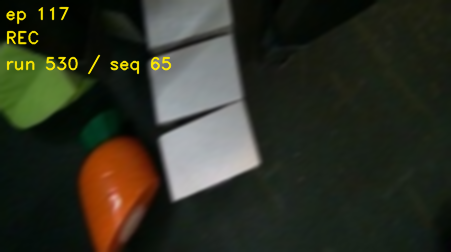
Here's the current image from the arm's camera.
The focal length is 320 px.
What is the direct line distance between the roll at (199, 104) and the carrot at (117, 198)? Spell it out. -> Five centimetres.
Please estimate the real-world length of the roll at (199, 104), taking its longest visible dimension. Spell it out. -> Four centimetres.
